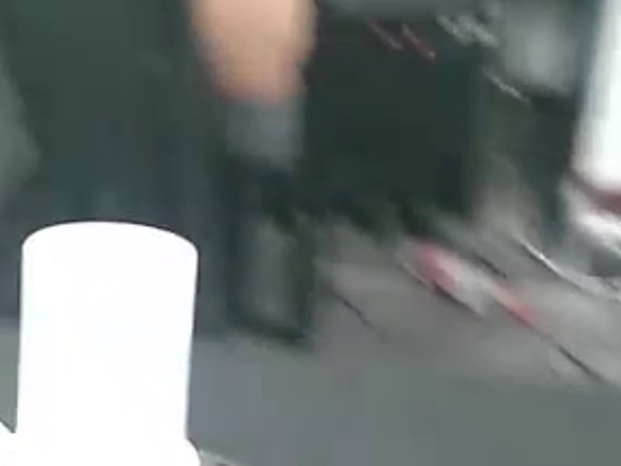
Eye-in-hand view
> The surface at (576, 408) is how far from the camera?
0.48 m.
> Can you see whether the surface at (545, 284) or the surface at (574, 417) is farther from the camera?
The surface at (545, 284).
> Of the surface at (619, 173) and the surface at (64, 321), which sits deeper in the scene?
The surface at (619, 173).
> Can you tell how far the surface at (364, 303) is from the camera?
1.67 m.
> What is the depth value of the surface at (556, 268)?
1.72 m.
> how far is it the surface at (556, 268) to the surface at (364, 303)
0.32 m.
